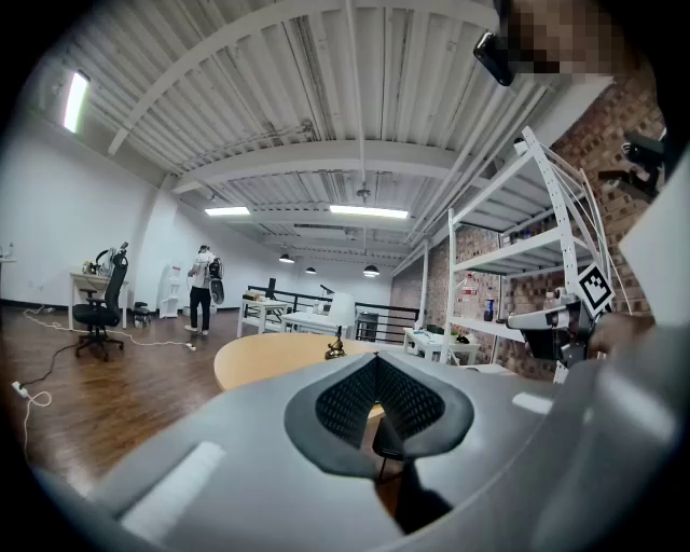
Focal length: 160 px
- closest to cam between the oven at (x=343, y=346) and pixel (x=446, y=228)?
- No oven visible.
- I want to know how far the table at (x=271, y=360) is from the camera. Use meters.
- 0.73 metres.
